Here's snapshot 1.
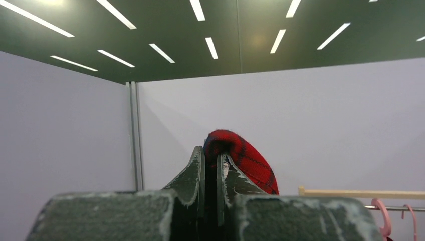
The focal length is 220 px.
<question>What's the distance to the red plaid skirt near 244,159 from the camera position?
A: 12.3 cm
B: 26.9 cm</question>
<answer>A</answer>
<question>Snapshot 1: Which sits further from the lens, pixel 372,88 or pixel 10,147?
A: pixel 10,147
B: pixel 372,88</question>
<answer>B</answer>
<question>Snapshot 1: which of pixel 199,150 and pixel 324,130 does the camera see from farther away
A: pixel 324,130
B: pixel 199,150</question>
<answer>A</answer>
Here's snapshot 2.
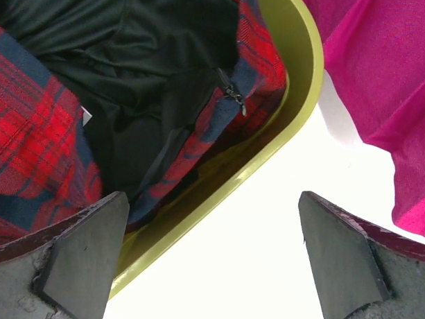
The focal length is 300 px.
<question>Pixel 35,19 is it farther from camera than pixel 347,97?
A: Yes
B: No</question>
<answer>B</answer>
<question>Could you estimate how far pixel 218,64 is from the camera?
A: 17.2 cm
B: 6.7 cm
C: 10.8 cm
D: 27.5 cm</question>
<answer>D</answer>
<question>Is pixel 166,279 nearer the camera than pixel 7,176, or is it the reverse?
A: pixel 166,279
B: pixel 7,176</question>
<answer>B</answer>
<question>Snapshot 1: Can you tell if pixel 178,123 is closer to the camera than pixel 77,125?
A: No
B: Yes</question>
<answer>A</answer>
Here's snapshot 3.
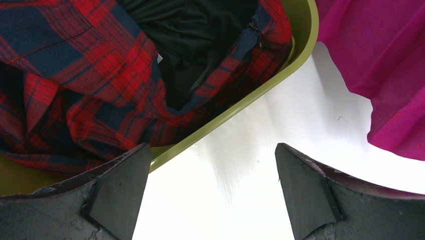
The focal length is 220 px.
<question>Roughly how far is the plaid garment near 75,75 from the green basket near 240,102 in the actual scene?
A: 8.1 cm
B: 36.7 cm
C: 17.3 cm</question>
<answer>C</answer>
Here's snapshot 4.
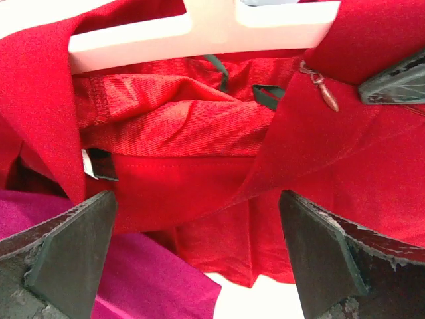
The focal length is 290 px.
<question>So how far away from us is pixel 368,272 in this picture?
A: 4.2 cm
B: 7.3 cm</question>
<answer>B</answer>
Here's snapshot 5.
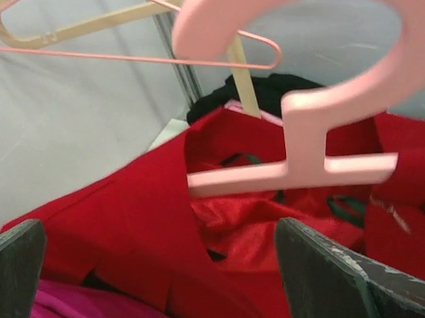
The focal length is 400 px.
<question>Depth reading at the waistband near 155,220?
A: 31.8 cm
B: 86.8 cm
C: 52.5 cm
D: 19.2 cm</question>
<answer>D</answer>
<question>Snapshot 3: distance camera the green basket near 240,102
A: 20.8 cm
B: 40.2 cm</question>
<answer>A</answer>
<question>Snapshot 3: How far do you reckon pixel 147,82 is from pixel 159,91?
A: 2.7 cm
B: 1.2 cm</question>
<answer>A</answer>
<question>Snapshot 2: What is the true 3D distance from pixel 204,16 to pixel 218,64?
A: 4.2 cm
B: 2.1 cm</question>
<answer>A</answer>
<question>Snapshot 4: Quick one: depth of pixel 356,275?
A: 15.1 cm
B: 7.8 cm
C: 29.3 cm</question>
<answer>B</answer>
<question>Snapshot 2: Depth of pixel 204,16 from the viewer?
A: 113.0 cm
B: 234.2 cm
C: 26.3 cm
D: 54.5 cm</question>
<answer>C</answer>
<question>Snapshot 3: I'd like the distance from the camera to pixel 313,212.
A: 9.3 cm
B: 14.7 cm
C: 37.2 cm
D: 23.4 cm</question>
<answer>A</answer>
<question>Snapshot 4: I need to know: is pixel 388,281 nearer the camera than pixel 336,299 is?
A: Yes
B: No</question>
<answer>A</answer>
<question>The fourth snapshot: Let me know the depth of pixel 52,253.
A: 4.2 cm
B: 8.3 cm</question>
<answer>B</answer>
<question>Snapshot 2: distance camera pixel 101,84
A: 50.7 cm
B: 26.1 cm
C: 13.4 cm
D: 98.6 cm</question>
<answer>B</answer>
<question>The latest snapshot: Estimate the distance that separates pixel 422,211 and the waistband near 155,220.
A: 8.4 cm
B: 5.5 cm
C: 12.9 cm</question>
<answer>C</answer>
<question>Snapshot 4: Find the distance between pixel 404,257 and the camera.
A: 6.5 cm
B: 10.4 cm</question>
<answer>A</answer>
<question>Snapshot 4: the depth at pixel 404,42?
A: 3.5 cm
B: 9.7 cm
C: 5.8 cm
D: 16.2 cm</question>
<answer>B</answer>
